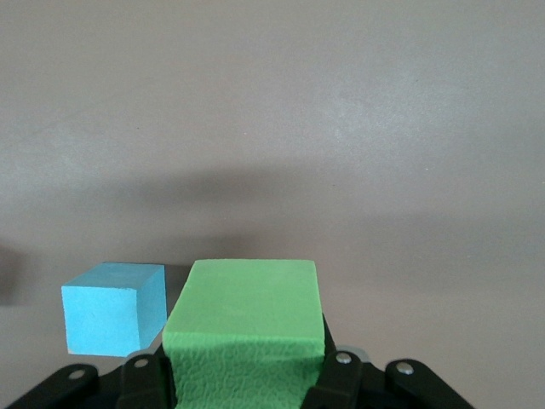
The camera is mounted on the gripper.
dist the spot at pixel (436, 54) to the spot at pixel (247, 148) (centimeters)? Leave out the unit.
17.4

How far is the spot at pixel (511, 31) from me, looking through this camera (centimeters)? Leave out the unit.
26.0

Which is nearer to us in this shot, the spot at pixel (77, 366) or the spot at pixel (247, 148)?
spot at pixel (77, 366)

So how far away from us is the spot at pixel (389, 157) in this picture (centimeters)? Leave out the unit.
28.2

